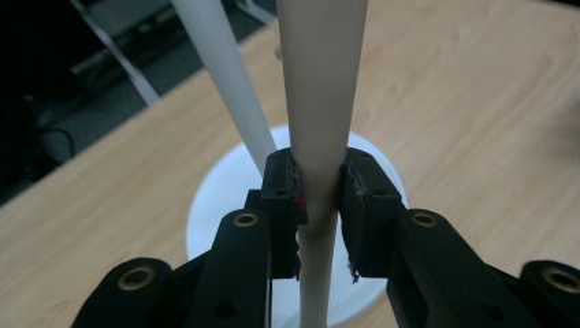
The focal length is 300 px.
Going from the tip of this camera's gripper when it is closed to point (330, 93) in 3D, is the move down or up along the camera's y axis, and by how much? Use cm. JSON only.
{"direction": "up", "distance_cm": 2.5}

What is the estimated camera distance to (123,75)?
4.864 feet

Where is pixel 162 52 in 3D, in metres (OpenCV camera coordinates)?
(-0.672, -0.587, 1.550)

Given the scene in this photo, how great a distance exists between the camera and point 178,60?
1470 mm

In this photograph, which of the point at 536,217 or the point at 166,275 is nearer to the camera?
the point at 166,275

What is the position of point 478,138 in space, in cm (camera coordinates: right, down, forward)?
(18.5, -2.5, 29.0)

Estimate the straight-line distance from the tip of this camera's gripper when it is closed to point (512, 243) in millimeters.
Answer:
213

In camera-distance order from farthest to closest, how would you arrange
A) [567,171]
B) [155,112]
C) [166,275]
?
[155,112] → [567,171] → [166,275]

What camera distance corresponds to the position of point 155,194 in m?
0.346

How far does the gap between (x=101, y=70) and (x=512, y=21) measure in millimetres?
1774

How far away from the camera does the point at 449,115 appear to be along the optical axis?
313mm

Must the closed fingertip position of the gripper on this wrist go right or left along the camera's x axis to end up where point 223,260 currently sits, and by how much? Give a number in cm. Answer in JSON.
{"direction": "left", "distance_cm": 2.3}

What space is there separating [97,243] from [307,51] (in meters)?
0.356

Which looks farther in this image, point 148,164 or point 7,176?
point 7,176

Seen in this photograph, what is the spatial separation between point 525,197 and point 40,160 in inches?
59.01

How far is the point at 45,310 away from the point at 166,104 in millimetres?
279

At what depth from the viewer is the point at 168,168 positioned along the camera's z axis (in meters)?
0.363

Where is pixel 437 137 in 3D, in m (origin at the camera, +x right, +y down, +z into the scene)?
(0.150, -0.028, 0.302)

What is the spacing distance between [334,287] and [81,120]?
1529mm

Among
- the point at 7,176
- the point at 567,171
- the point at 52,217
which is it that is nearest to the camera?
the point at 567,171

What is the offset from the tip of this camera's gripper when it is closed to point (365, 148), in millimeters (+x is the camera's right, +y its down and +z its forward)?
(67, -24, 187)

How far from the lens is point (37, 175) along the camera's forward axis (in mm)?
1170

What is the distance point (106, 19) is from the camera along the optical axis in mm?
1215

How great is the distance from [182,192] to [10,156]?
119.0 cm

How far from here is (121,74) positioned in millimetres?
1499

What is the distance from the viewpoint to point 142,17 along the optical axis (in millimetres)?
1283
